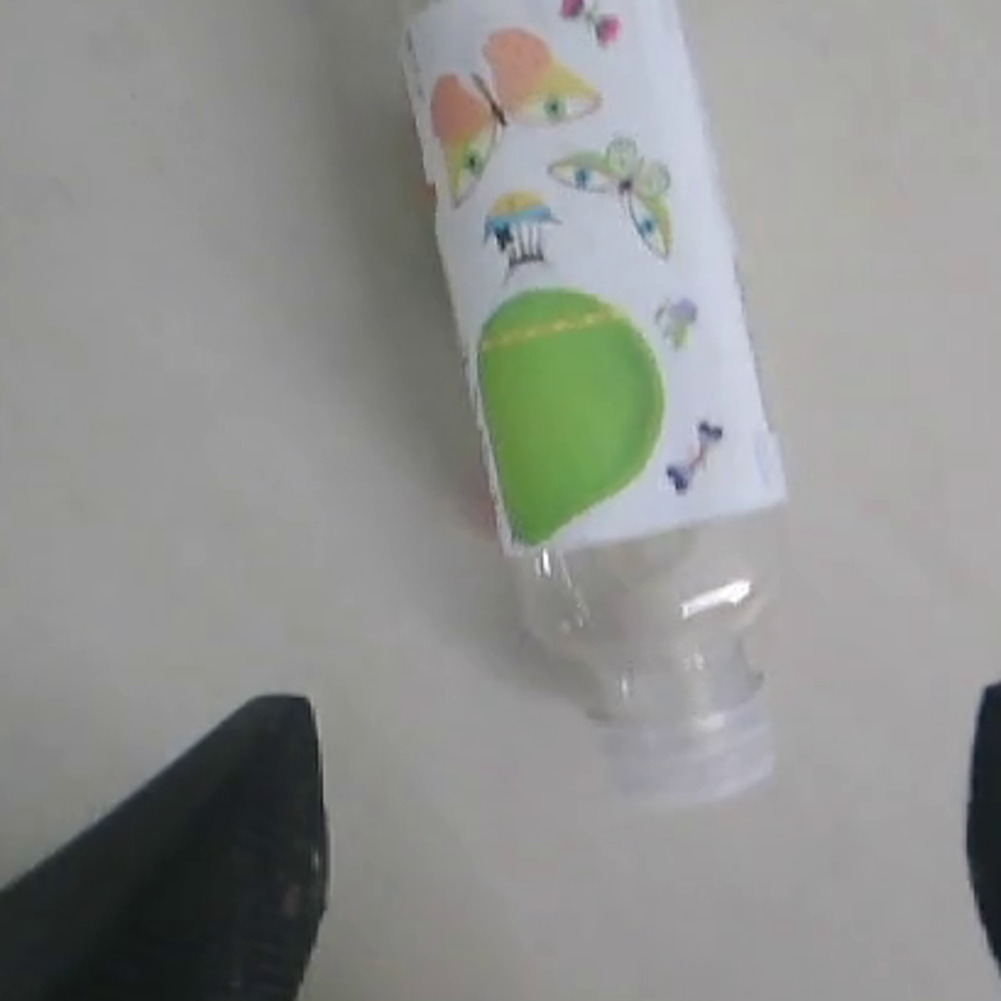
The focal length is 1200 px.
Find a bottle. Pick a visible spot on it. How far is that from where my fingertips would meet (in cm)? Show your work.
Where the fingertips would meet: pixel (648, 781), depth ≈ 12.0 cm
Bottle: pixel (583, 233), depth ≈ 24.1 cm
Ahead = object depth - fingertip depth = 24.1 - 12.0 = 12.1 cm
Right of the fingertips ≈ -1.1 cm
Down from the fingertips ≈ -7.5 cm
Total distance = √(ahead² + right² + down²) = √(12.1² + (-1.1)² + (-7.5)²) = 14.3 cm
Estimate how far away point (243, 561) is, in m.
0.289
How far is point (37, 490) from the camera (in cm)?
28.3
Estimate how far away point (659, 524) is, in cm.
23.9
